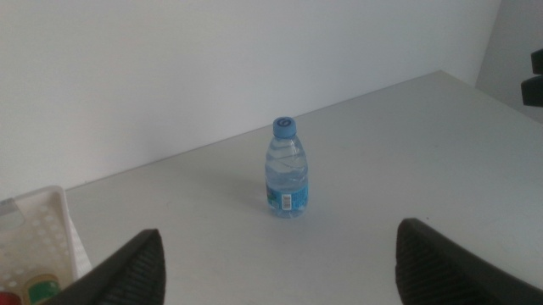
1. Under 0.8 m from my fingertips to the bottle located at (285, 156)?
Yes.
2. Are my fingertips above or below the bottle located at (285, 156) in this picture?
Below.
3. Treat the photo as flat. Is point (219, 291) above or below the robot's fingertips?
Below.
